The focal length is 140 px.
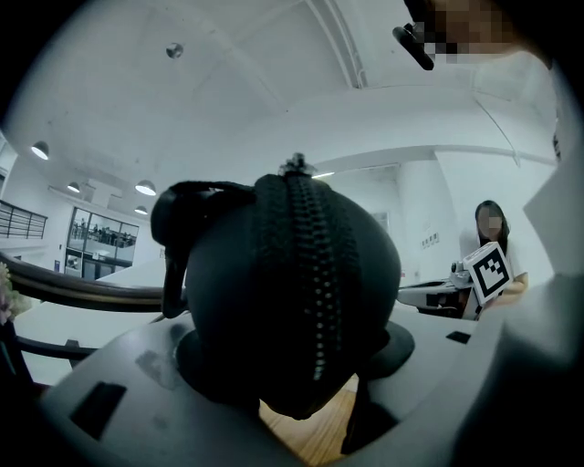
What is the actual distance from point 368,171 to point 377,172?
0.218m

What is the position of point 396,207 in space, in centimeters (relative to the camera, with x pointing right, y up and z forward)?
(213.8, 53.1, 249.3)

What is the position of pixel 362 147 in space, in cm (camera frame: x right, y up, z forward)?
(62.9, 79.4, 108.2)

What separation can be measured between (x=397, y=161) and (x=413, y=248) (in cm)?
144.9

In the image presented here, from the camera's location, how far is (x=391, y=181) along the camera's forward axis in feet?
8.621

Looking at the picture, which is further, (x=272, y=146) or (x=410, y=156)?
(x=272, y=146)

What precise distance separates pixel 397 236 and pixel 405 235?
18.0cm

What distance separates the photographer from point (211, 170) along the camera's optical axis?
8.838 feet

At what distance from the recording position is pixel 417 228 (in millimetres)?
1588

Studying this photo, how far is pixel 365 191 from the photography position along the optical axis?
290.2cm

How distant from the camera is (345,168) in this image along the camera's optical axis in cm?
130.8

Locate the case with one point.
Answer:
(293, 300)

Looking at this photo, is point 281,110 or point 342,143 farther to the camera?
point 281,110

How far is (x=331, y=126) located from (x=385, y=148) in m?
0.704

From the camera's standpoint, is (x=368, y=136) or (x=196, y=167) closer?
(x=368, y=136)

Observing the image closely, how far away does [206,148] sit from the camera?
2.565 metres

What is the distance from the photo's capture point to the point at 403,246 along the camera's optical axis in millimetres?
2264

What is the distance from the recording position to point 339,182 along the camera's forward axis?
3246mm
